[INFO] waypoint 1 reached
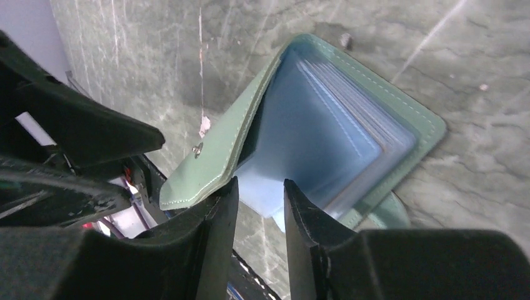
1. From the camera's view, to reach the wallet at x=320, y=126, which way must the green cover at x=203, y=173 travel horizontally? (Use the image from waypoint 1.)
right
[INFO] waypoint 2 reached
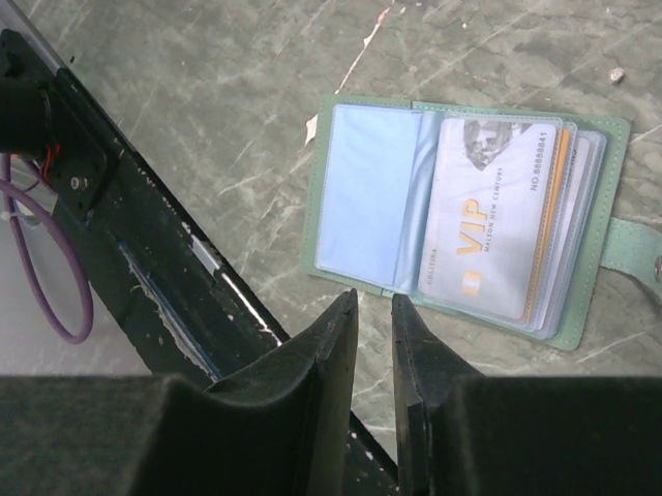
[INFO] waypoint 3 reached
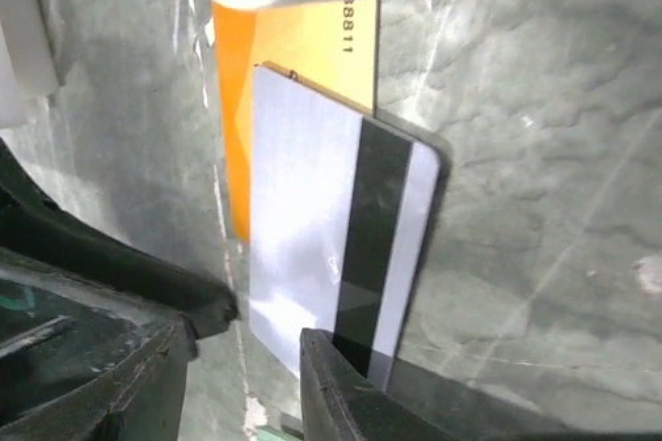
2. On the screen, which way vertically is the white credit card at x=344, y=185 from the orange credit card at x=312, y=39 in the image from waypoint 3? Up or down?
down
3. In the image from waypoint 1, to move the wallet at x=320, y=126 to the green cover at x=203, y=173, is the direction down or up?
down
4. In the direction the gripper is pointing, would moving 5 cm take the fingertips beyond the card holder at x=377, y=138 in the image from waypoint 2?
nope
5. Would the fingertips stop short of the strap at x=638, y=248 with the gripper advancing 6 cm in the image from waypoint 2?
nope
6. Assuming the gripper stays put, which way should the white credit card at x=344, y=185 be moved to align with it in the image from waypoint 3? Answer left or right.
left
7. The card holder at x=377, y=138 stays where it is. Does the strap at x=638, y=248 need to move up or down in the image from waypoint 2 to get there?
up
